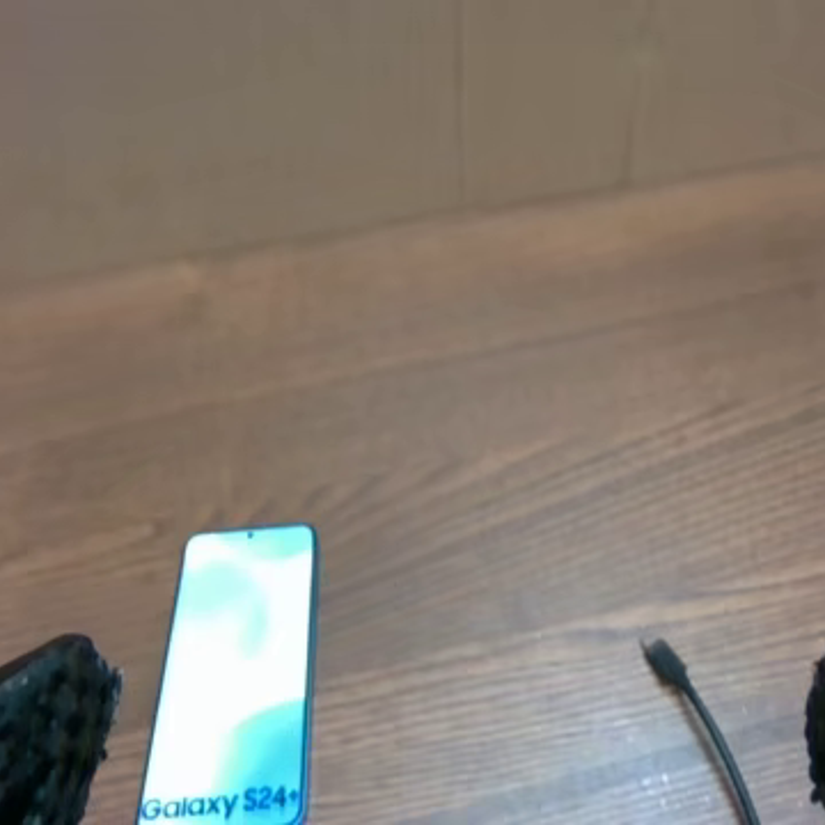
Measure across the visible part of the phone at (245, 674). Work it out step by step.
True size ≈ 7.5 cm
Opposite edges: (163, 670), (310, 678)
Size in the image = sqrt((310 - 163)^2 + (678 - 670)^2) = 147 px
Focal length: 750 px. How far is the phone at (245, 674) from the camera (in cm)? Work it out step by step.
Depth = focal length * true size / size in the image = 750 * 7.5 / 147 = 38.3 cm
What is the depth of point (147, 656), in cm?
38.7
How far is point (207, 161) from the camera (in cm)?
55.4
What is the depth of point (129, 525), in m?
0.439
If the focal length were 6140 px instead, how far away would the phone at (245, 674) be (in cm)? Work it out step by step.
Depth = focal length * true size / size in the image = 6140 * 7.5 / 147 = 313.3 cm
